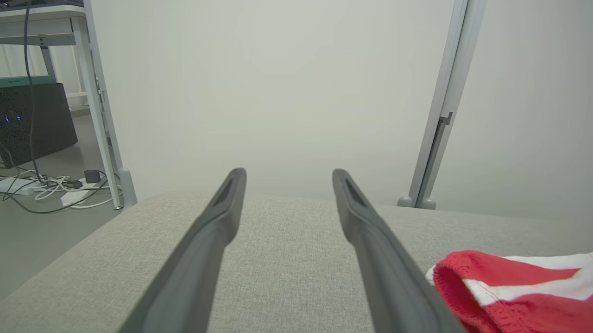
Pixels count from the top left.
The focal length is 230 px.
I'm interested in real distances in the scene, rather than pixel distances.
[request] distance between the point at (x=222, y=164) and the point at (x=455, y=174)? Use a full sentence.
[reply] The point at (x=222, y=164) and the point at (x=455, y=174) sit about 0.725 meters from each other.
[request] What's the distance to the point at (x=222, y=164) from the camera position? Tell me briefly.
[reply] The point at (x=222, y=164) is at a depth of 0.764 meters.
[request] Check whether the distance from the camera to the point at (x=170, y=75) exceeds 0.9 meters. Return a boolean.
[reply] false
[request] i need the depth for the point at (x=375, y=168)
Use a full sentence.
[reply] The distance between the lens and the point at (x=375, y=168) is 0.691 meters.
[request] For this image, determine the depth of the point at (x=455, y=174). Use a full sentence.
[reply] Along the camera's viewing axis, the point at (x=455, y=174) is 0.665 meters out.
